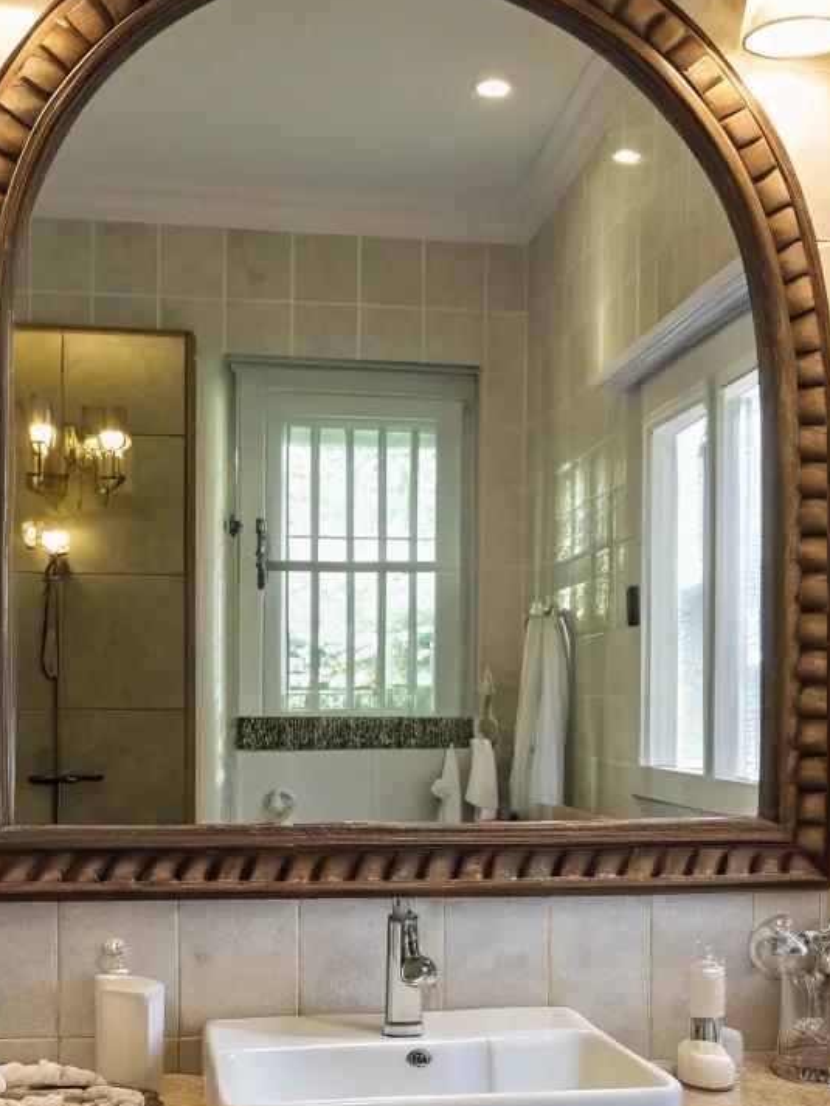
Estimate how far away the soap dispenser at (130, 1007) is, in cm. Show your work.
Opposite edges: (122, 940), (122, 1086)
Physical span: about 17.8 cm
Span in the image = 1086 - 940 = 146 px
Focal length: about 1440 px
Distance from the camera = focal length * physical span / span in the image = 1440 * 17.8 / 146 = 175.6 cm
